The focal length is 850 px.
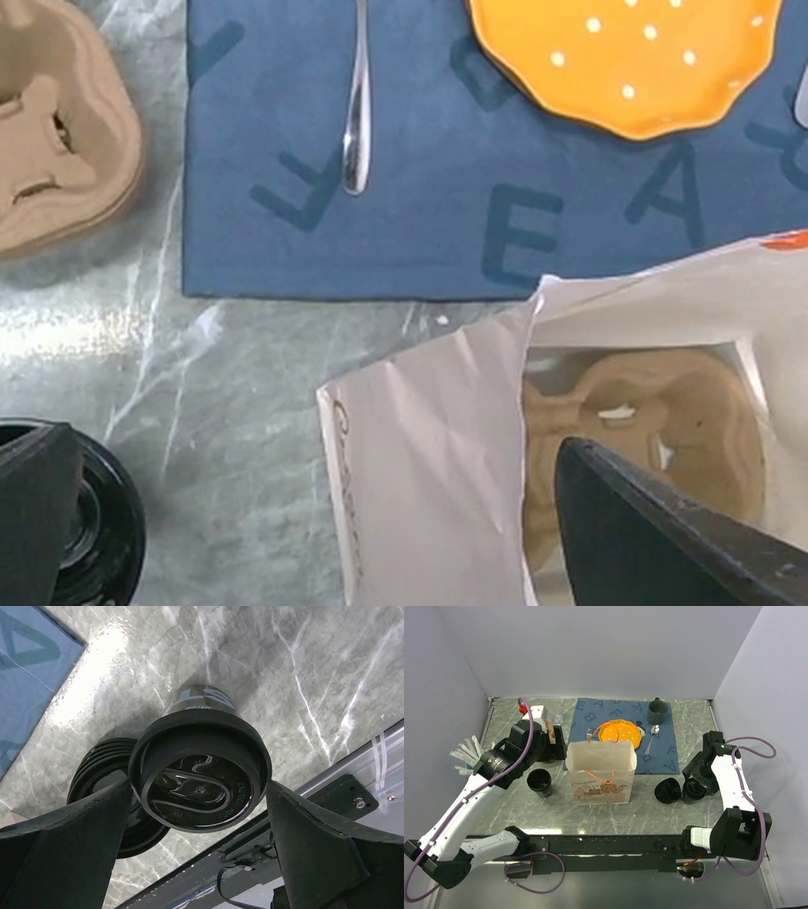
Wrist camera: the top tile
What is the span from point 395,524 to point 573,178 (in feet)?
0.797

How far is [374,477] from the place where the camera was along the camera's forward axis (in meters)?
0.328

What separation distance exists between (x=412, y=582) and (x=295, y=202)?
0.208 metres

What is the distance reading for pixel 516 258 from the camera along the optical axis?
0.460m

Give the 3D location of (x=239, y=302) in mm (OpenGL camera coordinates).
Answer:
(-82, 0, -420)

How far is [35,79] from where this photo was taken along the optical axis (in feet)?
1.254

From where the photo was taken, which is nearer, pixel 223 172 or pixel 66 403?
pixel 66 403

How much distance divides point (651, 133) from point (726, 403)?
5.95 inches

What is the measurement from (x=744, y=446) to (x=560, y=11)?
252 millimetres

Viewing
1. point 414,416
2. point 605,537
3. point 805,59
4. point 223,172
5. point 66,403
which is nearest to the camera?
point 605,537

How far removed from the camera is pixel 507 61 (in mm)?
453

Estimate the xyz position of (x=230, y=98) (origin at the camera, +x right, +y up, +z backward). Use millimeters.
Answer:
(-87, 101, -423)

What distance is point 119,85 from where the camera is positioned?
1.172 feet

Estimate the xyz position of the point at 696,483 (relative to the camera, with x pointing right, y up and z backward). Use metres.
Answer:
(0.152, -0.095, -0.448)

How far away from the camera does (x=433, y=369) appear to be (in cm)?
24.9

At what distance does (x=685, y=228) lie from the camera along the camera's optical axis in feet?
1.611

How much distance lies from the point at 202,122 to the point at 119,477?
19.0 centimetres

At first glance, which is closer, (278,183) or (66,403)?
(66,403)

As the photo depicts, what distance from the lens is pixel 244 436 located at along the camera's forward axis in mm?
412

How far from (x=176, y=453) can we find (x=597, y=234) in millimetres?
252

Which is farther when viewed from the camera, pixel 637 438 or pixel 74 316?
pixel 637 438

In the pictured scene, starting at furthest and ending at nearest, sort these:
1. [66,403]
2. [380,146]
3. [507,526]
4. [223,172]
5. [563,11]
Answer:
[563,11], [380,146], [223,172], [66,403], [507,526]

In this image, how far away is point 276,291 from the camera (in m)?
0.420
